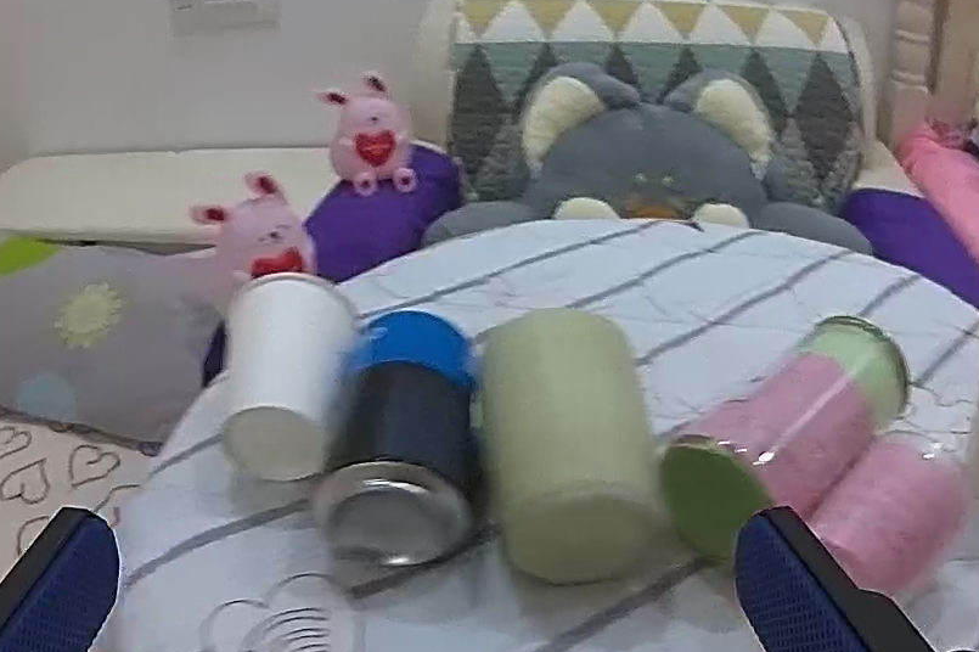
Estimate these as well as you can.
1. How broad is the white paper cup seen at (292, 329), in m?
Measured across, the white paper cup seen at (292, 329) comes to 0.054 m.
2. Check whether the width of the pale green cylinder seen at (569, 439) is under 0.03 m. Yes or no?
No
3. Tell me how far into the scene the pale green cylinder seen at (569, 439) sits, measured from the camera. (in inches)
From the viewpoint of this photo, the pale green cylinder seen at (569, 439) is 10.9 in away.
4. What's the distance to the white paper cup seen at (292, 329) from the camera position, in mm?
The distance from the camera to the white paper cup seen at (292, 329) is 354 mm.
